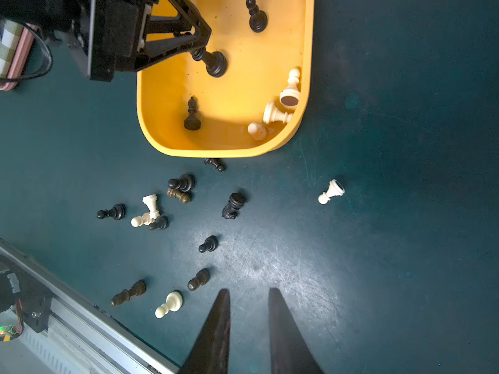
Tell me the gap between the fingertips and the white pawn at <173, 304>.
roughly 209 mm
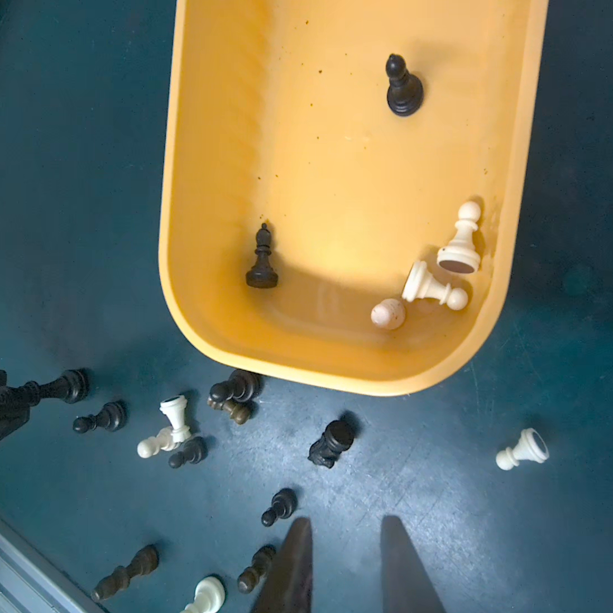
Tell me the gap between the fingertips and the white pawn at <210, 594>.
roughly 221 mm
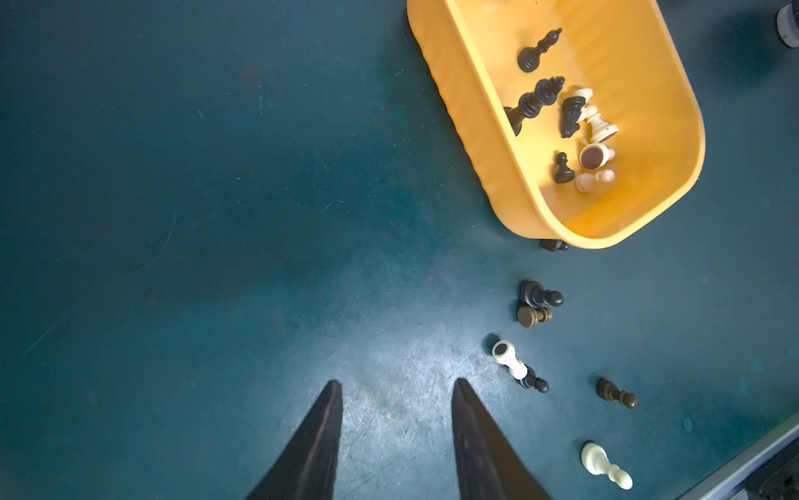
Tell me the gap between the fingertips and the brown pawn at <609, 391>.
roughly 240 mm
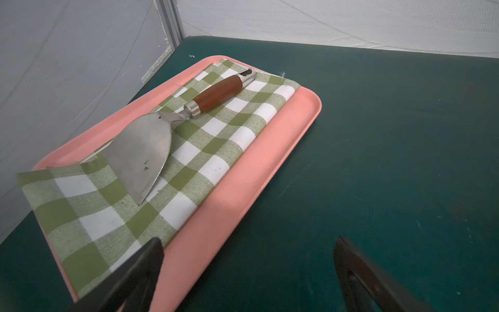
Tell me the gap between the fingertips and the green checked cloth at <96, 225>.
roughly 135 mm
